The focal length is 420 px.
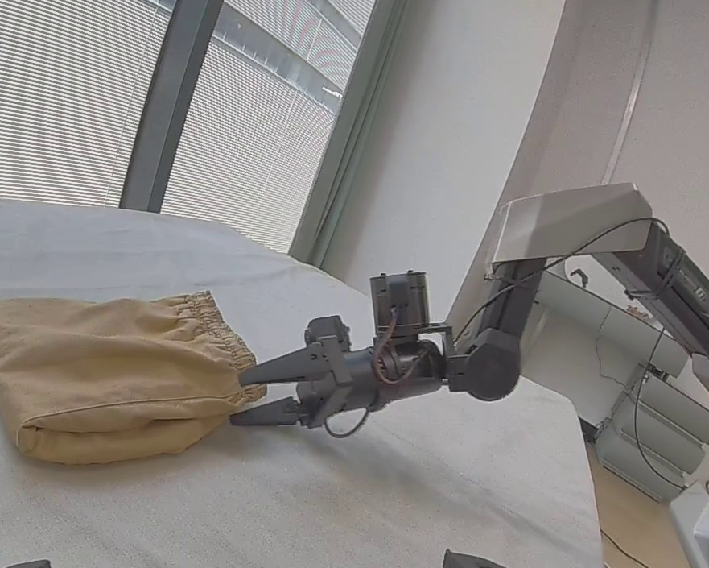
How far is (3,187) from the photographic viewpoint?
973 millimetres

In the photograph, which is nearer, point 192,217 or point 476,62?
point 192,217

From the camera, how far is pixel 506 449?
61.1 centimetres

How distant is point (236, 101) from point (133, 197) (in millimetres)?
578

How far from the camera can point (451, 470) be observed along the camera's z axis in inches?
18.87

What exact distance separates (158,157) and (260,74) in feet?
1.945

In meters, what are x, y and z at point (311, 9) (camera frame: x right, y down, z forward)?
(-0.131, -1.240, 1.748)

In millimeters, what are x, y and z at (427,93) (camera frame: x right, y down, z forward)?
(399, -963, 2121)

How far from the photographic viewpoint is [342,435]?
1.461 feet

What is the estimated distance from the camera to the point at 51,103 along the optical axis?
103.3 centimetres

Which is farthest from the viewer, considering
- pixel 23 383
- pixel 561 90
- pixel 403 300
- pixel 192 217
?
pixel 561 90

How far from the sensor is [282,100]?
1818 mm

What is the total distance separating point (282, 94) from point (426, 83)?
2.529 feet

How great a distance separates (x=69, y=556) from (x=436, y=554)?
0.295 meters

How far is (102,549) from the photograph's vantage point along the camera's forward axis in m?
0.184

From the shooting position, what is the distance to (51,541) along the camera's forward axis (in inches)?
6.61

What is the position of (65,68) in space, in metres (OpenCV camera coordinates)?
(-0.835, -0.715, 1.034)

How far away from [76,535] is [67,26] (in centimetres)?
142.1

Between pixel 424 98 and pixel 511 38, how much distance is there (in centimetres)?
53.9

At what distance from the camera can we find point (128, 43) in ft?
3.946

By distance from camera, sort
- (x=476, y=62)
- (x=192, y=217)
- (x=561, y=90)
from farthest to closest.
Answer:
(x=561, y=90)
(x=476, y=62)
(x=192, y=217)

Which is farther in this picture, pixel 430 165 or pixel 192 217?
pixel 430 165

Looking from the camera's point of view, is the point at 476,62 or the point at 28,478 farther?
the point at 476,62
